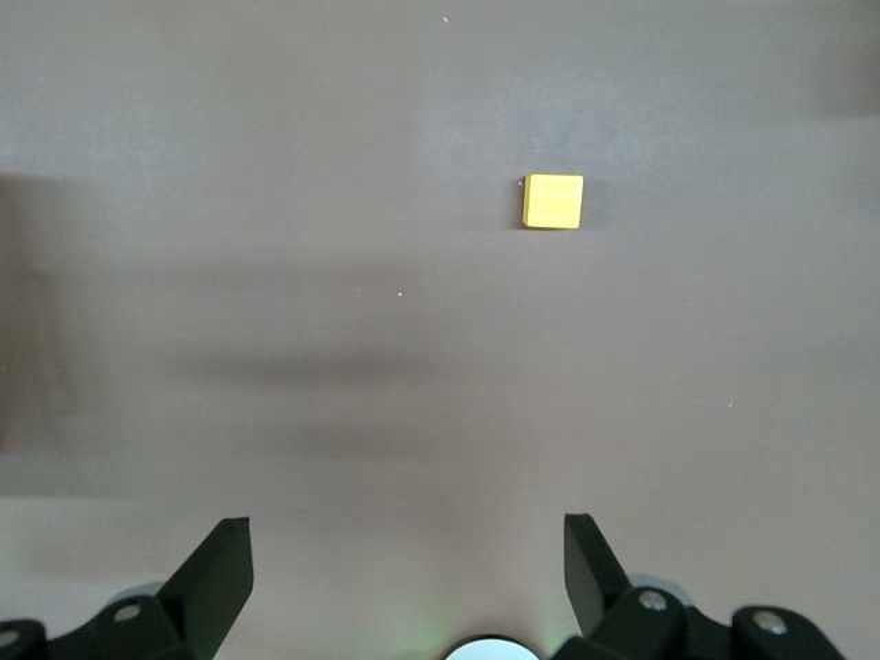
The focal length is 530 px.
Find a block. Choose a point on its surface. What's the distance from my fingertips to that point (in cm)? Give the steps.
Where the fingertips would meet: at (408, 525), depth ≈ 16.4 cm
Block: at (554, 201), depth ≈ 51.4 cm
Forward = object depth - fingertip depth = 51.4 - 16.4 = 35.0 cm
Right of the fingertips ≈ 11.8 cm
Down from the fingertips ≈ -18.6 cm
Straight-line distance = sqrt(forward^2 + right^2 + down^2) = sqrt(35.0^2 + 11.8^2 + (-18.6)^2) = 41.4 cm
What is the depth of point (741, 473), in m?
0.622
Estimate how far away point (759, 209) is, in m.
0.545
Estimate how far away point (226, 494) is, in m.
0.664
